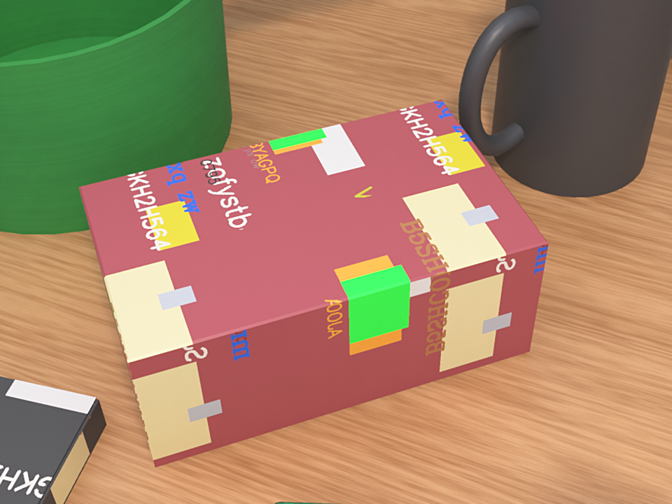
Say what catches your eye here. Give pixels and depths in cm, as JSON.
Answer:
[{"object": "box", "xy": [311, 275], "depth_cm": 36.2}]

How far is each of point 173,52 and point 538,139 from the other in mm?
170

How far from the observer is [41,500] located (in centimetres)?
35.3

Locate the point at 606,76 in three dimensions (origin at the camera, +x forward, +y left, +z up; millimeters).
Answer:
(434, -116, 75)

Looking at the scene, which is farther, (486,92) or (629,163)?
(486,92)

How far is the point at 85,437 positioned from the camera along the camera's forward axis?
37.7 centimetres

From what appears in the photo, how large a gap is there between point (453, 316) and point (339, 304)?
0.051 meters

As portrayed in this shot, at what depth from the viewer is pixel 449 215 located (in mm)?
383

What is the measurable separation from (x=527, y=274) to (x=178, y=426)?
0.141 m

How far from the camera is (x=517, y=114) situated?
0.469 metres

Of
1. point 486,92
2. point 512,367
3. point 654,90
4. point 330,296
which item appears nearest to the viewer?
point 330,296

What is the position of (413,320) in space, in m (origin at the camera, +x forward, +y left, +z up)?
(0.374, -0.029, -0.025)

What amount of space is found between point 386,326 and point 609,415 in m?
0.097

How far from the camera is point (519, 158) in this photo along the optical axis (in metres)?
0.483

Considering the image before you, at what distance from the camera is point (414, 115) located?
0.427 meters

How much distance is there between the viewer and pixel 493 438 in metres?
0.386

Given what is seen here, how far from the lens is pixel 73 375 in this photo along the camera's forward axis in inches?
16.25

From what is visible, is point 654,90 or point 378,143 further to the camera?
point 654,90
